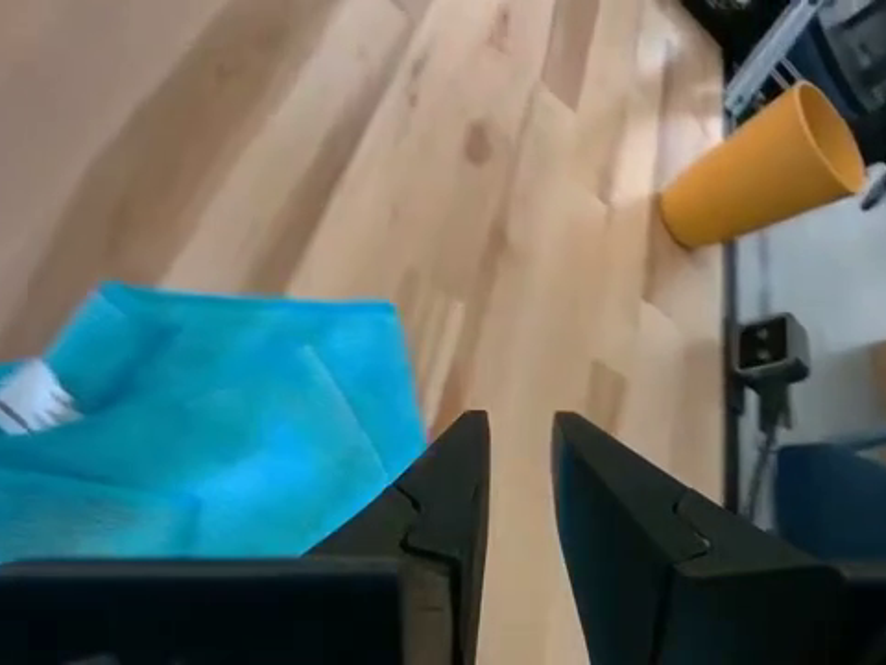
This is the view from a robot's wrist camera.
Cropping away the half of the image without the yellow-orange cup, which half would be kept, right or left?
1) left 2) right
2
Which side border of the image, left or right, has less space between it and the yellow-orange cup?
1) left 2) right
2
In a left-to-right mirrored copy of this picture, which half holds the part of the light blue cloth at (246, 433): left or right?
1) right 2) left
1
